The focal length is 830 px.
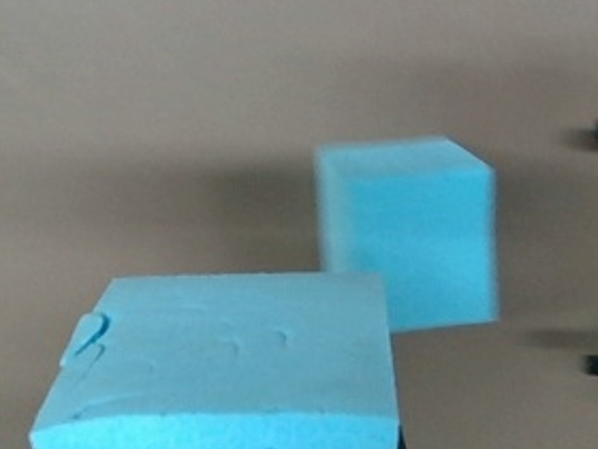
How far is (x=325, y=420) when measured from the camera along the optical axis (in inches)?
5.60

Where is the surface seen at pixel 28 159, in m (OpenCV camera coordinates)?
(-0.112, -0.027, 0.340)

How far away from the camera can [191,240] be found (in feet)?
1.18

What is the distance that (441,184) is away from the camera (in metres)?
0.28

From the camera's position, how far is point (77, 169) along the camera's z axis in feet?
1.13

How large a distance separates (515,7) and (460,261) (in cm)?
12.7

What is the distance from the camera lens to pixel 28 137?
337 mm

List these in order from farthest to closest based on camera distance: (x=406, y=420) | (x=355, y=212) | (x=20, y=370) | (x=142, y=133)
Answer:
(x=406, y=420)
(x=20, y=370)
(x=142, y=133)
(x=355, y=212)

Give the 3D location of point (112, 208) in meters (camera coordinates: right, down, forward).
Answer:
(-0.079, -0.007, 0.350)

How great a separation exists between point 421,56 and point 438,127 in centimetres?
3.2

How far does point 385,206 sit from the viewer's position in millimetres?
282

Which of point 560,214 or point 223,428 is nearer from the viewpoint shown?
point 223,428

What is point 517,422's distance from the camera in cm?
40.5

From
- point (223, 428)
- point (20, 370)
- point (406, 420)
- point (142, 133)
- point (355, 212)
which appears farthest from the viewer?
point (406, 420)

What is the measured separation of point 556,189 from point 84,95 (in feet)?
0.69

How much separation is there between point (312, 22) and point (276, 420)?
0.23 meters

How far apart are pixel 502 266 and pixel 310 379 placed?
0.24 meters

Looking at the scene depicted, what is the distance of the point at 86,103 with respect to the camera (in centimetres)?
33.6

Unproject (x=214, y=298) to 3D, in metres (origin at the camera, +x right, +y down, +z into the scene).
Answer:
(-0.019, 0.016, 0.190)

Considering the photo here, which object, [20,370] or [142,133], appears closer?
[142,133]

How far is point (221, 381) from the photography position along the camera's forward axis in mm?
154

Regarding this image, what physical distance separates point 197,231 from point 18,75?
0.10 metres
